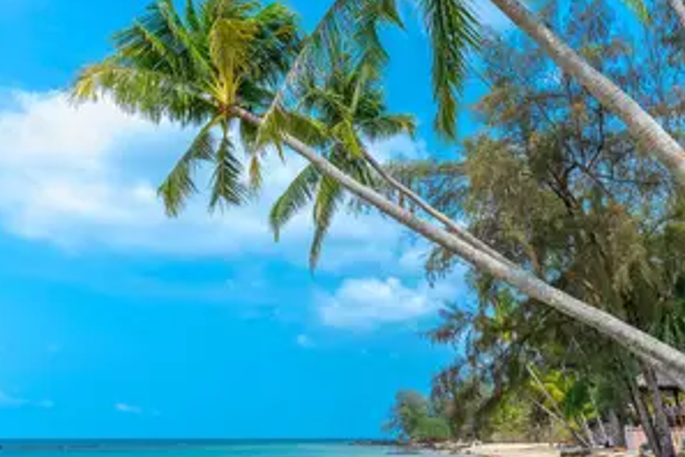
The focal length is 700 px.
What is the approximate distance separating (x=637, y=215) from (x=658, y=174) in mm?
1564

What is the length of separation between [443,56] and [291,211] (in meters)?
6.28

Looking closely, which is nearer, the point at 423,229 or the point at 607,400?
the point at 423,229

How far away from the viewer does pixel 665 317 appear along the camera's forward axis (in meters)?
19.7

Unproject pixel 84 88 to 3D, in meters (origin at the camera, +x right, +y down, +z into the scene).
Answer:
(-3.77, -2.09, 10.54)

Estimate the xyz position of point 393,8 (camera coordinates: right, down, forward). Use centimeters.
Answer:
(65, -283, 875)

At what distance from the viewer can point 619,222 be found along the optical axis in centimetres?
1516

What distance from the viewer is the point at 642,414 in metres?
21.4

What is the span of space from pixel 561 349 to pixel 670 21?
34.2 ft

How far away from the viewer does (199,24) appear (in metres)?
11.7

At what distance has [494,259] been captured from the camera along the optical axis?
8308mm

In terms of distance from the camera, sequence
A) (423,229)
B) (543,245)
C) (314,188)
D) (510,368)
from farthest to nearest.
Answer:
1. (510,368)
2. (543,245)
3. (314,188)
4. (423,229)

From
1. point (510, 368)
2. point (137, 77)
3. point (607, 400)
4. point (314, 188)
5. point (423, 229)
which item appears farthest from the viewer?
point (607, 400)

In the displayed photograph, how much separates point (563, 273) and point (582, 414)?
20.2 meters

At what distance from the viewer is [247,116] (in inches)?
430

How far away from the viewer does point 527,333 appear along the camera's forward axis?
18.8m

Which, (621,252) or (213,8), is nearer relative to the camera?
(213,8)

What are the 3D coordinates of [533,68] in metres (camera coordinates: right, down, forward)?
(4.24, -3.56, 15.03)

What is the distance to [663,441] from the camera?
20323mm

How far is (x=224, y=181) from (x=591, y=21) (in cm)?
828

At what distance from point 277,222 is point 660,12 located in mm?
8438

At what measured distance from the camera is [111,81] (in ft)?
35.6

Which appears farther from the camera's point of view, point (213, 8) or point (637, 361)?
point (637, 361)
